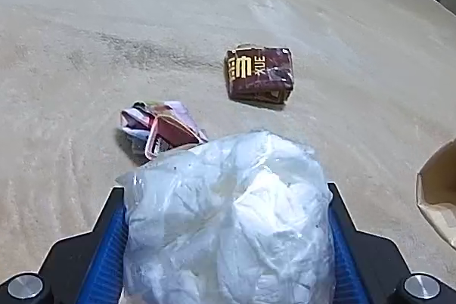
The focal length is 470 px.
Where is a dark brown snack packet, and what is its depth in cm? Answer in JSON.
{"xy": [255, 73], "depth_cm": 40.3}
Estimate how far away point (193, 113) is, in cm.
36.5
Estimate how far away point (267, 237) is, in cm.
8.8
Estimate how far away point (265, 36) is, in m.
0.503
